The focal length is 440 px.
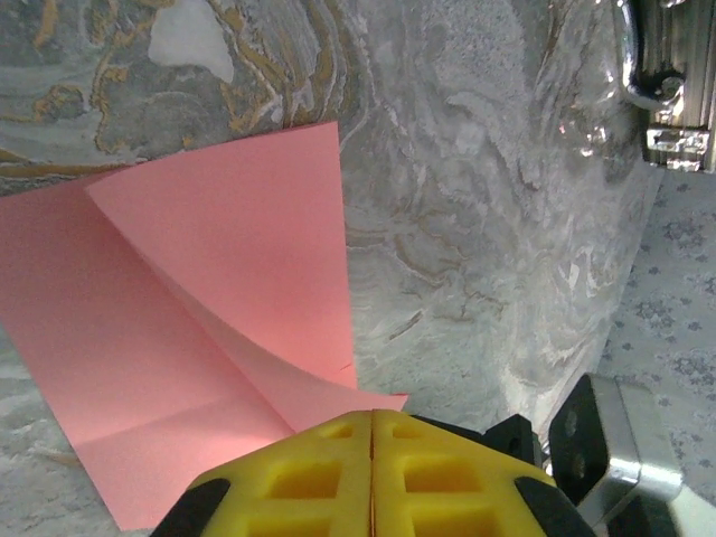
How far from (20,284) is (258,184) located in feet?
0.204

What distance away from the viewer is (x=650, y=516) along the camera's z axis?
128 millimetres

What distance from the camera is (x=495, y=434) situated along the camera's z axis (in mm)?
216

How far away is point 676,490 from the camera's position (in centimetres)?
13.0

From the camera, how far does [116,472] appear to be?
0.408ft

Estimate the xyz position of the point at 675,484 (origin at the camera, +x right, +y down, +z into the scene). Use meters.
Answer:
(0.093, 0.065, 0.130)

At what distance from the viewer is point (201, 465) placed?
0.481ft

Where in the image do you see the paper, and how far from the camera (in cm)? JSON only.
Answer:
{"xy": [214, 291], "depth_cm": 12.8}

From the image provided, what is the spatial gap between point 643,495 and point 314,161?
0.470 ft

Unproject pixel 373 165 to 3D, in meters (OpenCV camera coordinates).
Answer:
(0.004, -0.038, 0.162)

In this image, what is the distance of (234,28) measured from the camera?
4.36 inches

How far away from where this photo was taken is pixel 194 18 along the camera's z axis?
10.3 cm

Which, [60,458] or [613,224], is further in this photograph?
[613,224]

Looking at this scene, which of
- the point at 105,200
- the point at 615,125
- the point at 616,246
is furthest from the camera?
the point at 616,246

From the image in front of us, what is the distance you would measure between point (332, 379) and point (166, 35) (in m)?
0.134

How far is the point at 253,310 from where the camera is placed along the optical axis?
0.141 meters

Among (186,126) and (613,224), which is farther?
(613,224)

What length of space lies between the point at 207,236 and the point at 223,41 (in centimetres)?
5.0
